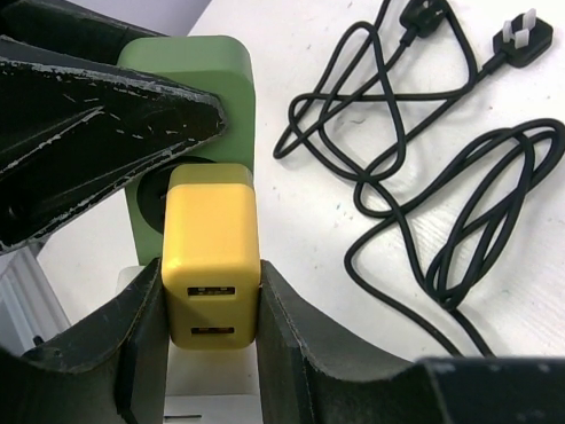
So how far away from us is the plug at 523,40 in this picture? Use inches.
The depth is 14.3 inches.

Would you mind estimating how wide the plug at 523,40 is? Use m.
Approximately 0.038 metres.

